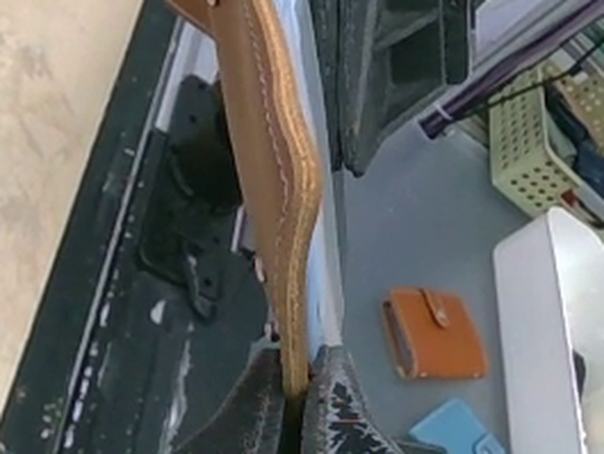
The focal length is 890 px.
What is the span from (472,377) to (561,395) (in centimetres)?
7.8

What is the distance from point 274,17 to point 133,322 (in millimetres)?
487

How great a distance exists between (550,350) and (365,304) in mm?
180

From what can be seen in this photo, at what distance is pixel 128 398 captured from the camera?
56.0cm

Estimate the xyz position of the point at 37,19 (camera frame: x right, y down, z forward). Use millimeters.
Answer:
(-196, -155, 670)

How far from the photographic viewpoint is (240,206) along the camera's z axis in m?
0.70

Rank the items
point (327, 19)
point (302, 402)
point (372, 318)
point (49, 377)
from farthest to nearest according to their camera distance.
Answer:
point (372, 318) → point (49, 377) → point (327, 19) → point (302, 402)

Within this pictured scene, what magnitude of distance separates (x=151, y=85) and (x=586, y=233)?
0.47 metres

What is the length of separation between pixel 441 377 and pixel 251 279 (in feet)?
0.63

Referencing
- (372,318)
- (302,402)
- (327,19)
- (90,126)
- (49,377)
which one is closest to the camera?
(302,402)

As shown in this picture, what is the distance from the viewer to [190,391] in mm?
588

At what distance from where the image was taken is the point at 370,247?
2.598 ft

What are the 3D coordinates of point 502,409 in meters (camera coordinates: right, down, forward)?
(0.183, 0.166, 0.799)

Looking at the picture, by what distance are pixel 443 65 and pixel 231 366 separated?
392 mm

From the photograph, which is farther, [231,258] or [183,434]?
[231,258]

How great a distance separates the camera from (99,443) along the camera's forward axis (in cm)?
53.1

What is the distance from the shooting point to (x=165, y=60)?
0.74 m

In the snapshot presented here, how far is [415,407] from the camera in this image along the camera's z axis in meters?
0.73

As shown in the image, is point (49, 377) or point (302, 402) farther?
point (49, 377)

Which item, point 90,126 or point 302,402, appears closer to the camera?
point 302,402

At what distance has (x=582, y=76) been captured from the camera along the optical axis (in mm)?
1189

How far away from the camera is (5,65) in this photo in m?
0.63

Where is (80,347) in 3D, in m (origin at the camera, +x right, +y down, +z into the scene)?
(-0.137, 0.075, 0.561)
